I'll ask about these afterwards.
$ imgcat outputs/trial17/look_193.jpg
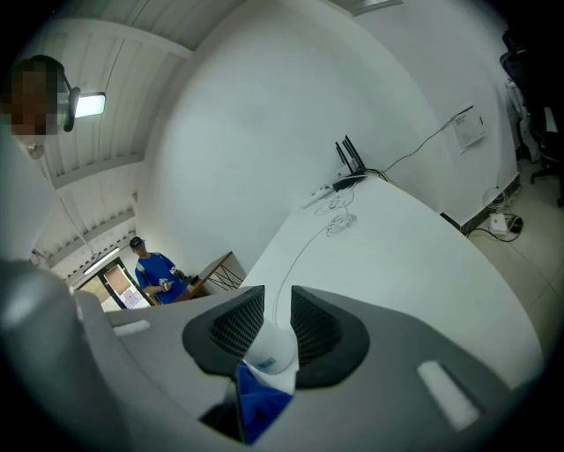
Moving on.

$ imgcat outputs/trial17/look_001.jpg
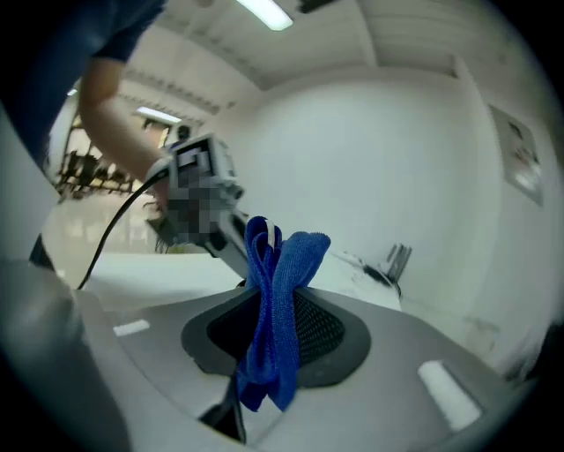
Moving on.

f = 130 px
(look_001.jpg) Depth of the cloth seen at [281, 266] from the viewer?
About 10.4 cm.
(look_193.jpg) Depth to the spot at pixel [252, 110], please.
About 78.8 cm.
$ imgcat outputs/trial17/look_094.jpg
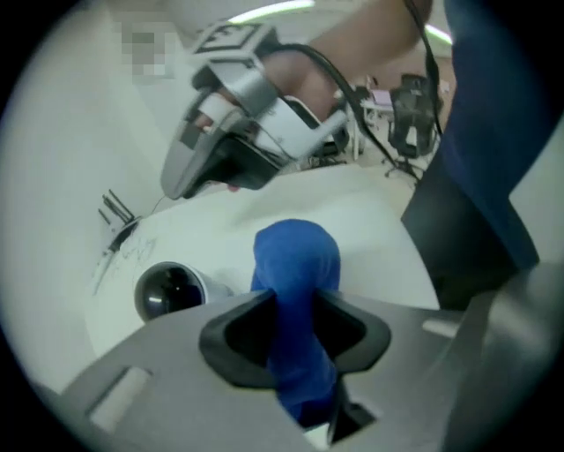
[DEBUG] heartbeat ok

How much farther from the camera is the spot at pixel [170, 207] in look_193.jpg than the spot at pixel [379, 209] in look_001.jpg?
74.6 cm.
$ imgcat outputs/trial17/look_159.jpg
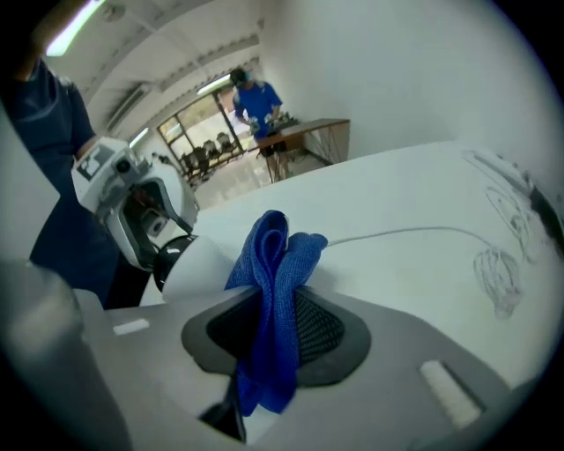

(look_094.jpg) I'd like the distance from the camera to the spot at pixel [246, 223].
About 24.1 cm.
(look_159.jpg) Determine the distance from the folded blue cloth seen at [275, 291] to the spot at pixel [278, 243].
About 3.9 cm.
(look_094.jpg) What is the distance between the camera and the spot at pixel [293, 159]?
About 10.1 cm.
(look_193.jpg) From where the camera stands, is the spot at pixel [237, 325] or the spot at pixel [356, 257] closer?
The spot at pixel [237, 325].
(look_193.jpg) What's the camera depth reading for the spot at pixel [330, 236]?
About 36.7 cm.
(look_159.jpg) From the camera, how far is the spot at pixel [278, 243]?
About 11.4 cm.
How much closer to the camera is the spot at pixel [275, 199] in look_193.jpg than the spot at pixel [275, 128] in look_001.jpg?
36.1 cm.
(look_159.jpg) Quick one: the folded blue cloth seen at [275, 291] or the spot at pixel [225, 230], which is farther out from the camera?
The spot at pixel [225, 230].
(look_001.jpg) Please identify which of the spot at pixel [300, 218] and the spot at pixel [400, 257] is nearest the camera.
The spot at pixel [400, 257].
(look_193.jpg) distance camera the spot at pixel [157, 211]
About 173.8 cm.
